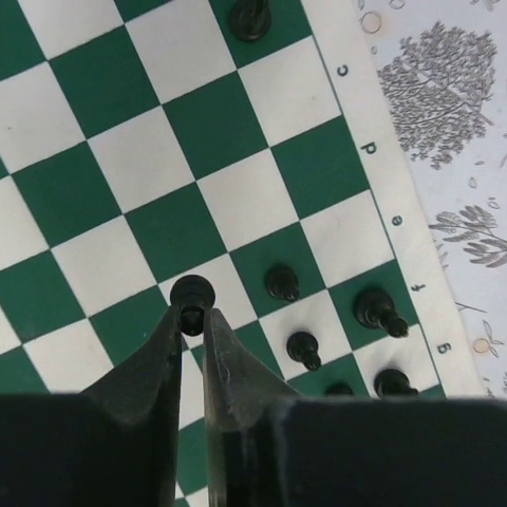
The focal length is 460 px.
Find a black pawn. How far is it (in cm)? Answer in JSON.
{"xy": [377, 316], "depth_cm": 21.4}
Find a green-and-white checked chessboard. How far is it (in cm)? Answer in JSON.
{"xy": [51, 152], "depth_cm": 20.5}
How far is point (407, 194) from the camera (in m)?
0.22
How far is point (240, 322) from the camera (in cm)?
22.7
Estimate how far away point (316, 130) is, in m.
0.21
